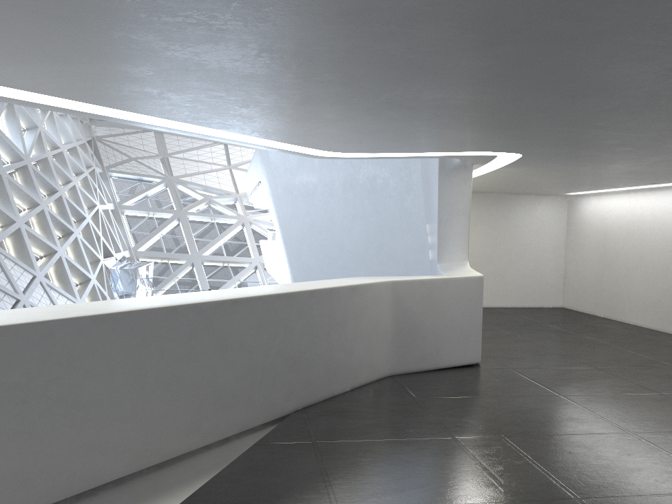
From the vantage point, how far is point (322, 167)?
2016 centimetres

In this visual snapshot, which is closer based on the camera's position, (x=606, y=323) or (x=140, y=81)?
(x=140, y=81)

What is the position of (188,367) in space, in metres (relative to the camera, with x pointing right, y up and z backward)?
(-1.65, -1.29, -6.81)

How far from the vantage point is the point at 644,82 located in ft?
17.9

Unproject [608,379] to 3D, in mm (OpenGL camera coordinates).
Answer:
(4816, -2247, -10768)

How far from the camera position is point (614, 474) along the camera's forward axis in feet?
21.3

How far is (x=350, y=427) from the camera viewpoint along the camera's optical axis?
308 inches

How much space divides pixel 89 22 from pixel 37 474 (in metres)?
3.89

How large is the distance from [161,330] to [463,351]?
6.60 metres

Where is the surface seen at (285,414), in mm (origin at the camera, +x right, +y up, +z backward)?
(-687, -2201, -8287)

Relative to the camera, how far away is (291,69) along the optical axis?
5045mm

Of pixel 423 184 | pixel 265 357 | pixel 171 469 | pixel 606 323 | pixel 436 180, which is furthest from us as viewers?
pixel 606 323

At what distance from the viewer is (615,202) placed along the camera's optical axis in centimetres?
1837

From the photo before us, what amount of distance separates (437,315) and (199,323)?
5388 mm

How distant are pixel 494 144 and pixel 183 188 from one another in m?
44.7

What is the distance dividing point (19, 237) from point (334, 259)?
1606 centimetres

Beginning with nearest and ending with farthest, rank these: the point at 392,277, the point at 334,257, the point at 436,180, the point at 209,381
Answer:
the point at 209,381
the point at 392,277
the point at 436,180
the point at 334,257

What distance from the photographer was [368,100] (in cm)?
617

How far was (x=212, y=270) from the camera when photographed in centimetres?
4929

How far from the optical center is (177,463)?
266 inches

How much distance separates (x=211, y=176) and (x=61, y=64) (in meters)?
48.1

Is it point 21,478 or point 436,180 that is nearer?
point 21,478

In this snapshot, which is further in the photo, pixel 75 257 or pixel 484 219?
pixel 75 257
